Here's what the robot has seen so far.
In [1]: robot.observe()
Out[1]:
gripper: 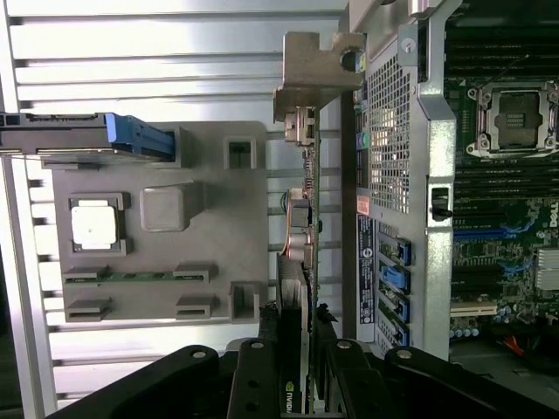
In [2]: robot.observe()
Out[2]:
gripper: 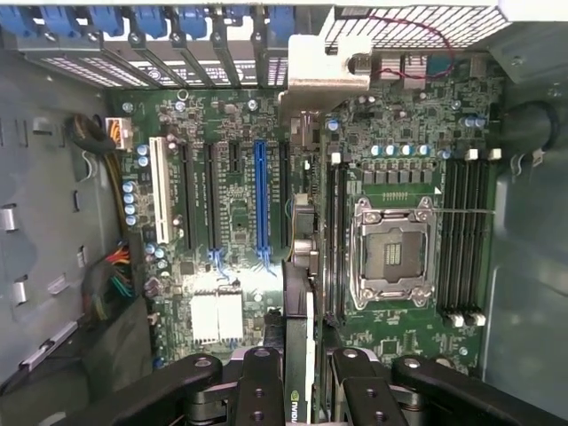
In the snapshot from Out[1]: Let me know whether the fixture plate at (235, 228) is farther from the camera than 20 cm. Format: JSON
{"result": true}
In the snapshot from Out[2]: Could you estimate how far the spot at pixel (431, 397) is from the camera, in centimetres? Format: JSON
{"result_cm": 9.1}
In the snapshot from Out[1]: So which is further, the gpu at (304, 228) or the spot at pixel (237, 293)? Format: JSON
{"result": "spot at pixel (237, 293)"}
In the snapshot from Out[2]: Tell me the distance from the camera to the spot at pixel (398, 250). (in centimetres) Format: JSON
{"result_cm": 31.0}
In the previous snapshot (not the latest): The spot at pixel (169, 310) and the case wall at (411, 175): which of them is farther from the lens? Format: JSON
{"result": "spot at pixel (169, 310)"}
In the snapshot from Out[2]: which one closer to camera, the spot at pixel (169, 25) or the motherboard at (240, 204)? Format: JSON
{"result": "spot at pixel (169, 25)"}
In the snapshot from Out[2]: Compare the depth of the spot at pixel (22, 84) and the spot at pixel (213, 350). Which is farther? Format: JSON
{"result": "spot at pixel (213, 350)"}
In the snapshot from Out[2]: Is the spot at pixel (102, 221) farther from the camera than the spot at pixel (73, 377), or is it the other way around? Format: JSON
{"result": "spot at pixel (102, 221)"}
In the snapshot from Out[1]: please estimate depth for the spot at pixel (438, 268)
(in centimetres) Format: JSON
{"result_cm": 20.8}
